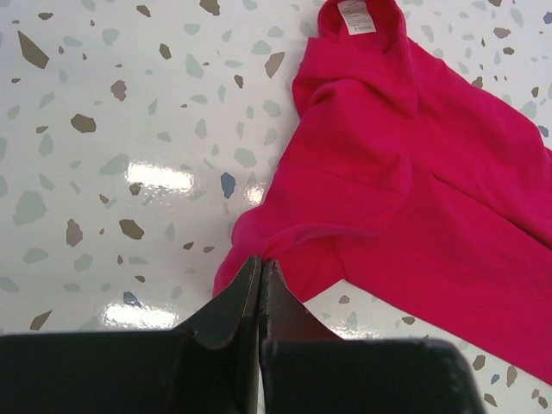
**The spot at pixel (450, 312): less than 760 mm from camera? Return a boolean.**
true

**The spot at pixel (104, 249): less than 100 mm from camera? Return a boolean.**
false

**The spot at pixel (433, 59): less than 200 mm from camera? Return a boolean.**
false

